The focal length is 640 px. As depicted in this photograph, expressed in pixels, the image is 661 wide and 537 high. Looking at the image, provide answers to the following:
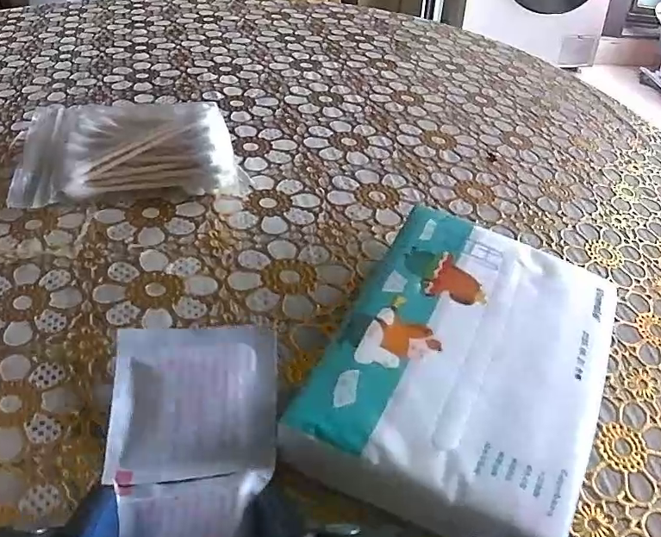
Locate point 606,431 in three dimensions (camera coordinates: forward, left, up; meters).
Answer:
(0.203, -0.098, -0.052)

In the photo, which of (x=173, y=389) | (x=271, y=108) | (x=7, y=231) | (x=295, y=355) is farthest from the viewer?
(x=271, y=108)

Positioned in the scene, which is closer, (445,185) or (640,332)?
(640,332)

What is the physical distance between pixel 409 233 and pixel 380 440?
8.9 cm

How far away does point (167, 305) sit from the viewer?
0.221 metres

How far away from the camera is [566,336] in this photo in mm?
200

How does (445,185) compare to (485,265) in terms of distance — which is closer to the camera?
(485,265)

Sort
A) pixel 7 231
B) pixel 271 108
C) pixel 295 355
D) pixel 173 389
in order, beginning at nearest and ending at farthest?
pixel 173 389, pixel 295 355, pixel 7 231, pixel 271 108

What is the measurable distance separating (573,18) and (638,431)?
1.850 metres

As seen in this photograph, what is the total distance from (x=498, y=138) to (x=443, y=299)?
0.172 metres

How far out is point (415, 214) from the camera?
0.783 feet

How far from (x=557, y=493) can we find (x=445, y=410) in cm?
3.9

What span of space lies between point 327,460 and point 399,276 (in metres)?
0.071

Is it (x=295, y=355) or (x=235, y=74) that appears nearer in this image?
(x=295, y=355)

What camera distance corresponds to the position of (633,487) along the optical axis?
0.616 feet

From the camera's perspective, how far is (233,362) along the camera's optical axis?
0.554 ft

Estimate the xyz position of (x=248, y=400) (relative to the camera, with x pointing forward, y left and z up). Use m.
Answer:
(0.162, 0.021, -0.034)

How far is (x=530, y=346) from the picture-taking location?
0.638 ft

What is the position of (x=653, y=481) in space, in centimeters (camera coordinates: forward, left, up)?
(18.9, -11.3, -6.6)

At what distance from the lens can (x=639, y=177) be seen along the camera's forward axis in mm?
340

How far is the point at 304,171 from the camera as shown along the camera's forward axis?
293mm

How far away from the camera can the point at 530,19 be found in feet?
5.474

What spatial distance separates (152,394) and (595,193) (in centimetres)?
25.6
